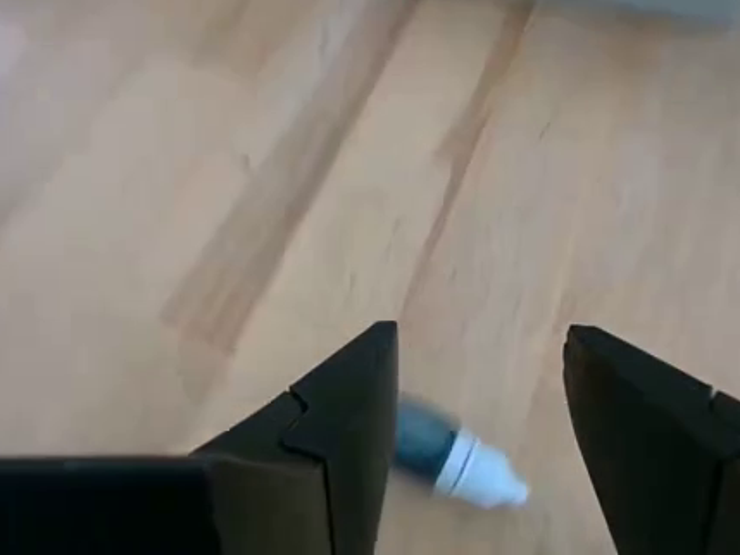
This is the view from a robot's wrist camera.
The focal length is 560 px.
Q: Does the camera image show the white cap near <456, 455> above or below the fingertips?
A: In the camera image, the white cap near <456, 455> is below the fingertips.
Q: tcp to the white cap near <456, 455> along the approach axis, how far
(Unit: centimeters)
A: Something like 2.9 centimeters.
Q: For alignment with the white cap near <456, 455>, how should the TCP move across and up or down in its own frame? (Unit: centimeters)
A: Move the gripper 0.2 centimeters left and 5.3 centimeters down.
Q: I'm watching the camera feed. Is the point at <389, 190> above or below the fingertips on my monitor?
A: In the image, the point at <389, 190> is above the fingertips.
